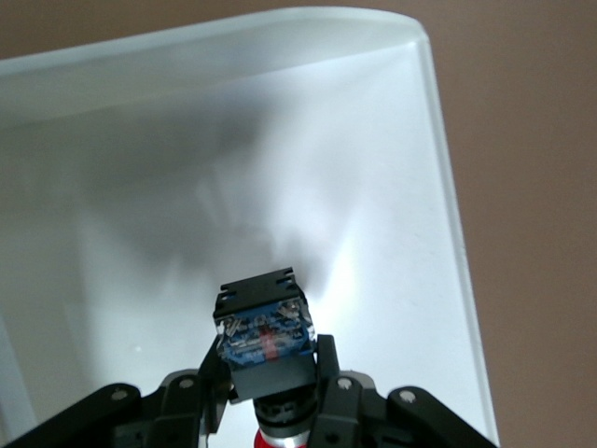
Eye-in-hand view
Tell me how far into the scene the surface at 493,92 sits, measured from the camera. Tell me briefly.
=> Roughly 0.237 m.
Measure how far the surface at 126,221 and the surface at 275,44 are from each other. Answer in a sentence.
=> They're about 0.138 m apart.
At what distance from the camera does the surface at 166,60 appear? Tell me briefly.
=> Looks like 0.203 m.
